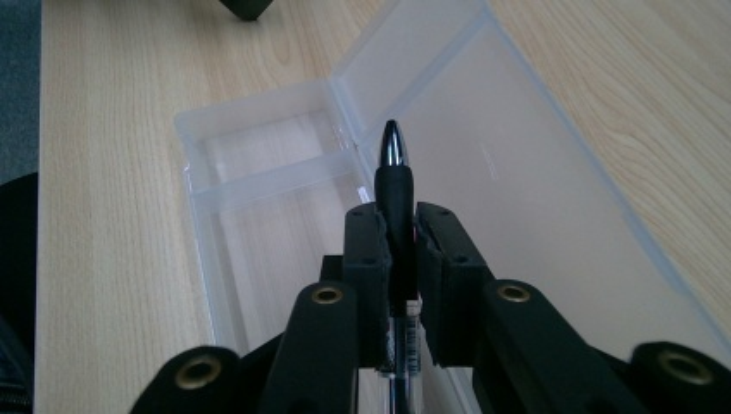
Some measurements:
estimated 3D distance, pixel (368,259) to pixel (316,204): 96 mm
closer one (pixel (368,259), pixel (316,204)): pixel (368,259)
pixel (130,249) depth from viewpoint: 158 mm
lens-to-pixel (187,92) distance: 195 mm
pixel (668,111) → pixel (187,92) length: 257 mm
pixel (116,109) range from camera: 189 mm
